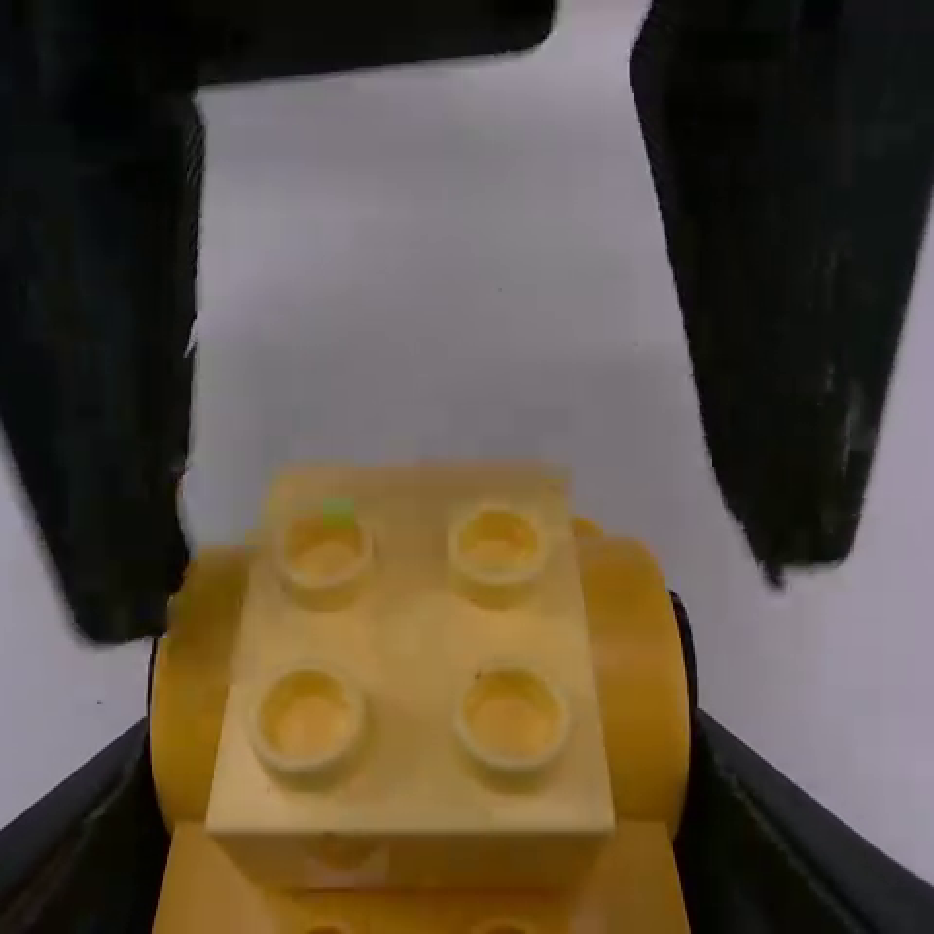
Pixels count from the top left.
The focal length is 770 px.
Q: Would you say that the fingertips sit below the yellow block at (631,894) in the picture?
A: no
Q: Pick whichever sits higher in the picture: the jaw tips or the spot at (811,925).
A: the jaw tips
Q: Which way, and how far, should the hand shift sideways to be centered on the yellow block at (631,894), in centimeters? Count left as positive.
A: -1.9
